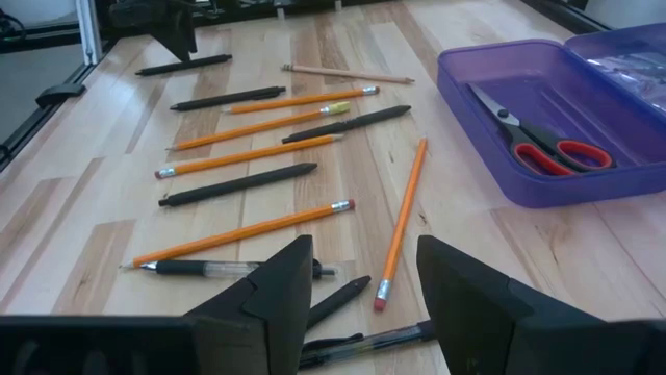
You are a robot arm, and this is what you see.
Q: Relative to the black grip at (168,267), is steering to the right a move toward or away from it?
A: away from
Q: Are both of these false from the camera's view: 'the black grip is right of the gripper' and 'the gripper is left of the black grip'?
A: yes
